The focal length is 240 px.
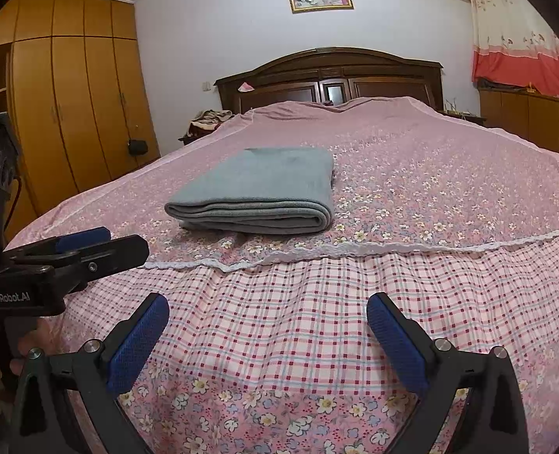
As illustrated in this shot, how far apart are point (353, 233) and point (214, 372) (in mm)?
139

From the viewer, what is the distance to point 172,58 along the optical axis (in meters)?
2.044

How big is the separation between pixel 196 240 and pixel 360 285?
0.148 meters

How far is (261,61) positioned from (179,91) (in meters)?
0.986

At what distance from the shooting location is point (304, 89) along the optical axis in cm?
202.4

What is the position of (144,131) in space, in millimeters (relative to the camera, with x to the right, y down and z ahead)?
(-1526, -1097, 2277)

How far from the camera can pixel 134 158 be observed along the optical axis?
6.976 feet

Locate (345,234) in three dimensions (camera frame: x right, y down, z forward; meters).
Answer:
(0.052, 0.006, 0.184)

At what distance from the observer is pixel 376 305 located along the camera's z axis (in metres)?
0.104

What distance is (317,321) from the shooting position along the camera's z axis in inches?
4.80

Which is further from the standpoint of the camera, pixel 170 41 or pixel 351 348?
pixel 170 41

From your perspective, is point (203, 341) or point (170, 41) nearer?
point (203, 341)

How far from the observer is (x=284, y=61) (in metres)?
1.944

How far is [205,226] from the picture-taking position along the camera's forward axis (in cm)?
21.6

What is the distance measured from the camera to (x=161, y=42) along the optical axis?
194.8 cm

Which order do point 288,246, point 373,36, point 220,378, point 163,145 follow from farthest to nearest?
point 163,145
point 373,36
point 288,246
point 220,378

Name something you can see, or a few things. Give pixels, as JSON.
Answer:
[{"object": "wardrobe", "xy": [72, 107]}]

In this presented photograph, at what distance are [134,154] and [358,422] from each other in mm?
2716
